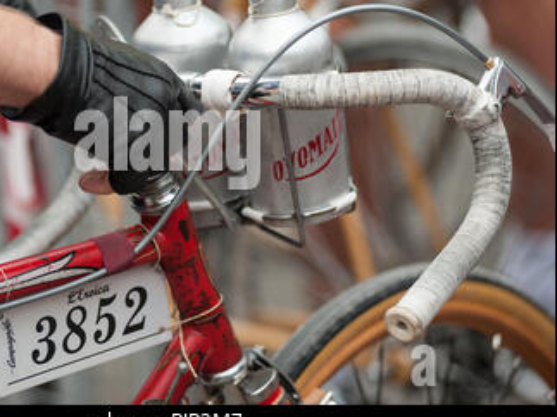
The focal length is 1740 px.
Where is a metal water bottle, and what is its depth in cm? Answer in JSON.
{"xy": [290, 131], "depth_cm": 130.1}
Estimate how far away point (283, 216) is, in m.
1.331
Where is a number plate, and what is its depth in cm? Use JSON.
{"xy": [80, 328], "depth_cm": 129.6}
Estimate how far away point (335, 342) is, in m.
1.483
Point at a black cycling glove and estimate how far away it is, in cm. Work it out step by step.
Pixel: (100, 93)
Endpoints: (38, 19), (183, 138)
Size in the image = sqrt((183 - 38)**2 + (138 - 19)**2) = 188 px
Physical size ~ 12.8 cm
Depth = focal length * physical size / size in the image = 1740 * 12.8 / 188 = 118.5 cm
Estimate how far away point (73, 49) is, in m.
1.181
